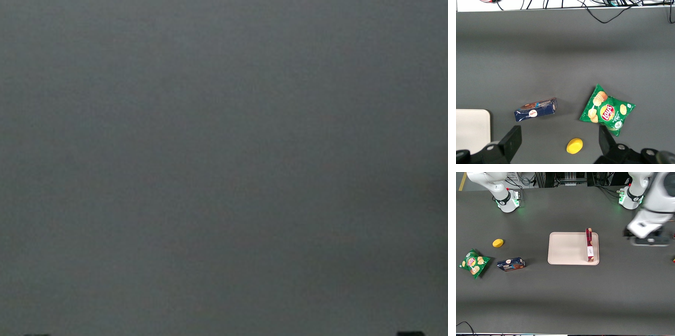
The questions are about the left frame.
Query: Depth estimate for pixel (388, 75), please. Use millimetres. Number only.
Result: 519
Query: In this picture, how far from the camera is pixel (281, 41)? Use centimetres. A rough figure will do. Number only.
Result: 53
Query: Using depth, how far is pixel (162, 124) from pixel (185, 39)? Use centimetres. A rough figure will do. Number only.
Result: 8
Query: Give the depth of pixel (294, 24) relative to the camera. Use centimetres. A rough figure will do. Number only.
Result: 52
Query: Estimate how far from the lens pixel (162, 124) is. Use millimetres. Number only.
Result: 570
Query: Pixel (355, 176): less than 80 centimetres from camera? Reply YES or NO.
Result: YES
